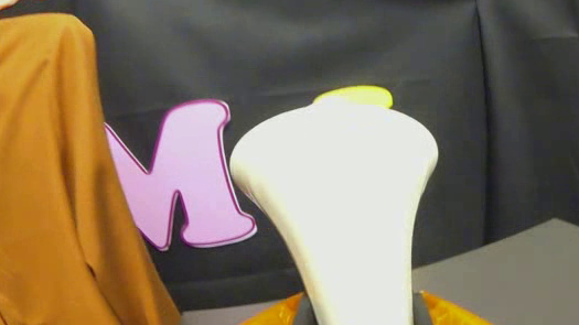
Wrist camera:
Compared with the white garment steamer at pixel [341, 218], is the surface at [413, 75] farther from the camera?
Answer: Yes
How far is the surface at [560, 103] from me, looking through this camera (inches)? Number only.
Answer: 25.0
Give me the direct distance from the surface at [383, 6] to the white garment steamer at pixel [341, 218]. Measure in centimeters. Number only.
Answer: 73.9
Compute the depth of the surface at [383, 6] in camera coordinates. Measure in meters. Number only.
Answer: 0.712
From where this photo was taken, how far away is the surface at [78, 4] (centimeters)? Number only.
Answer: 59.5
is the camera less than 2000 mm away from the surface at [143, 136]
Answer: Yes
